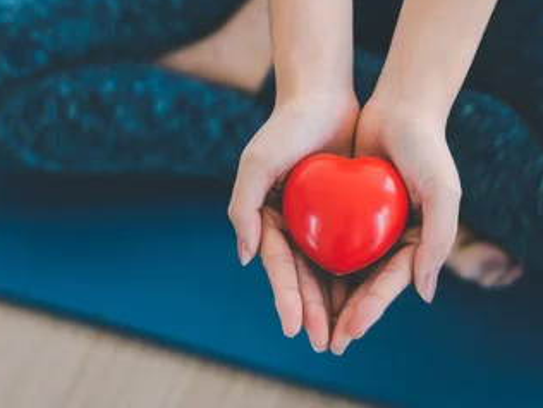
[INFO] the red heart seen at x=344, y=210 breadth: 74 millimeters
